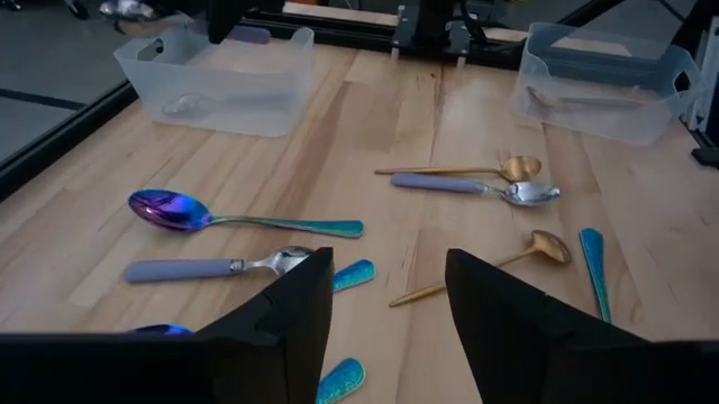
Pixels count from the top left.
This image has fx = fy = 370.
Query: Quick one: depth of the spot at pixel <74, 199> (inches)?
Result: 14 in
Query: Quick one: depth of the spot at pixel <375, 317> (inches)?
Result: 11 in
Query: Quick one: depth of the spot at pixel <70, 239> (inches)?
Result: 12 in
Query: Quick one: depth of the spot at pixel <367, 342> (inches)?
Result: 10 in
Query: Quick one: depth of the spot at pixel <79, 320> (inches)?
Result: 10 in
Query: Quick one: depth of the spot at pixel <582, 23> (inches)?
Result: 20 in
